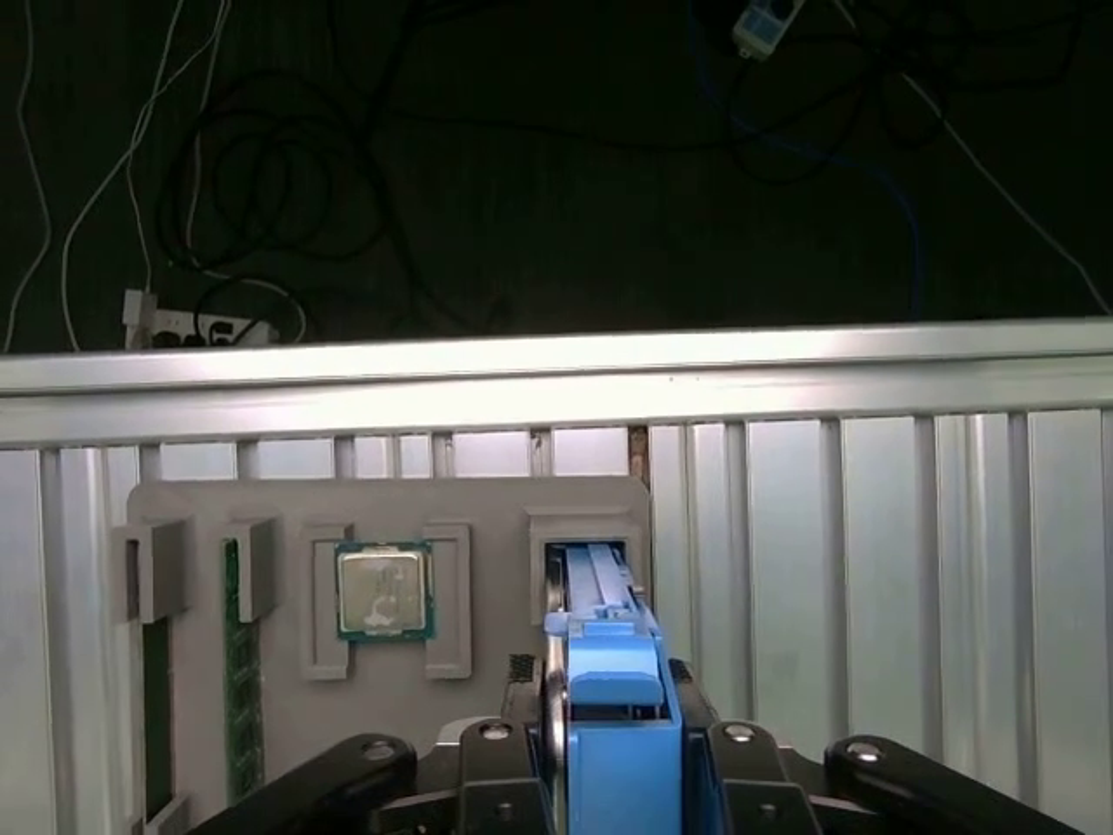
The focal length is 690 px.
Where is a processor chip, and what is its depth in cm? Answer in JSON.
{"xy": [385, 594], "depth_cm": 26.1}
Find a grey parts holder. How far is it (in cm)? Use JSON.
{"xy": [472, 505], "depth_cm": 27.4}
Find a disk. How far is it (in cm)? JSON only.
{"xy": [595, 590], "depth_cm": 18.4}
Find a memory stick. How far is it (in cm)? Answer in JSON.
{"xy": [240, 668], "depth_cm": 25.5}
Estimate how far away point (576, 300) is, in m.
1.11
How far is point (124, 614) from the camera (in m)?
0.25
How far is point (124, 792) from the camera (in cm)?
27.9
